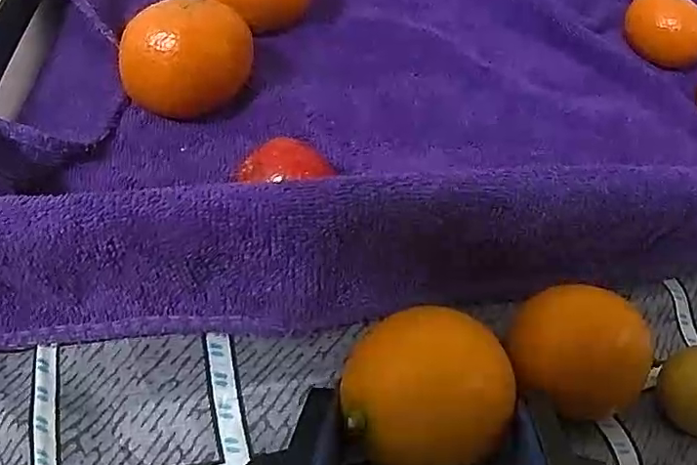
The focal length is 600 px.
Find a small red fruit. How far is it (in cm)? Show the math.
Position in the image: (276, 161)
Edges: (240, 163), (321, 155)
Apparent size = √((321 - 240)² + (163 - 155)²) = 81 px
Physical size ≈ 2.0 cm
Depth = focal length · physical size / apparent size = 600 · 2.0 / 81 = 14.8 cm
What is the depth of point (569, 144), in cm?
19.5
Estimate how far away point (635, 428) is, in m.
0.136
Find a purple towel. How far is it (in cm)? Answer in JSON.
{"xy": [461, 68], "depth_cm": 21.1}
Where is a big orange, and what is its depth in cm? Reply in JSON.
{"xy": [428, 390], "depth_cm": 10.5}
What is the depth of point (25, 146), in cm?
13.2
